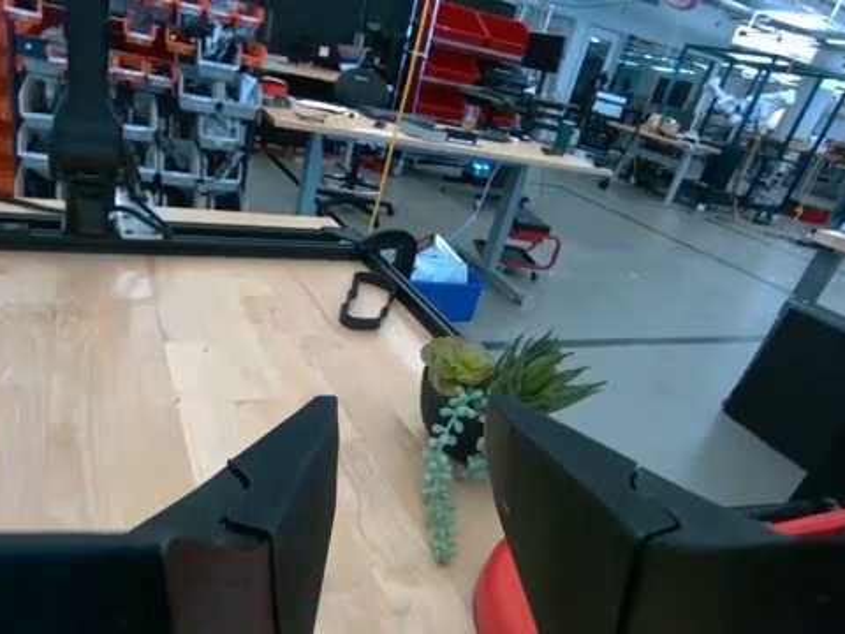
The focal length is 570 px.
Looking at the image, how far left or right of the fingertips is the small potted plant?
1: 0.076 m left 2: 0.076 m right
2
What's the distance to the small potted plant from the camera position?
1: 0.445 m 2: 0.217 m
1
